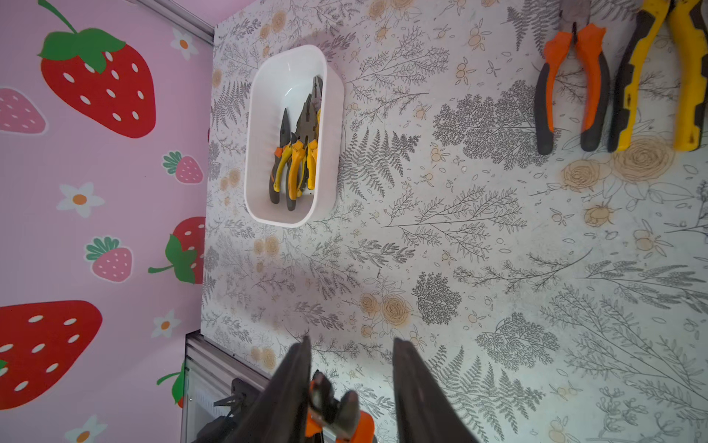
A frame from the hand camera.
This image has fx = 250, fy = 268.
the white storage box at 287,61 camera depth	16 inches
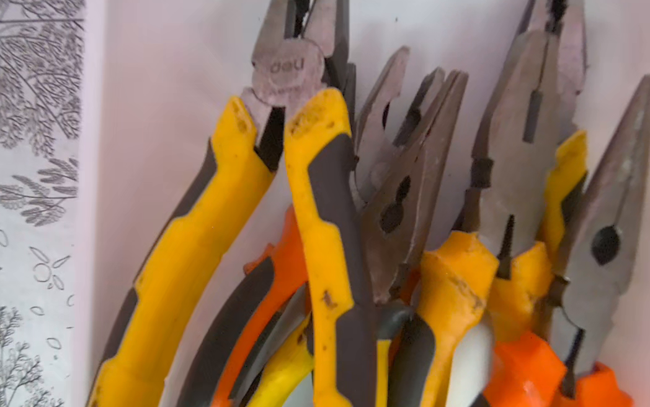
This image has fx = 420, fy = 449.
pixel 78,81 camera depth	8 inches
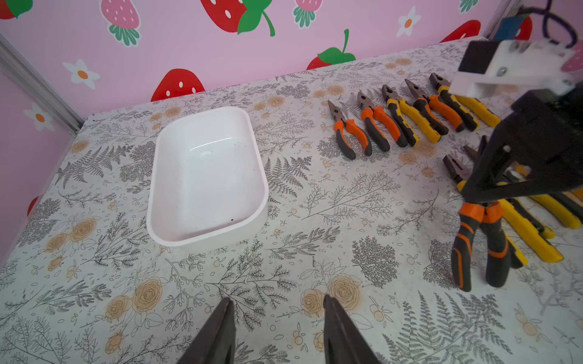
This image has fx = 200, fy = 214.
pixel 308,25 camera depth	19 inches
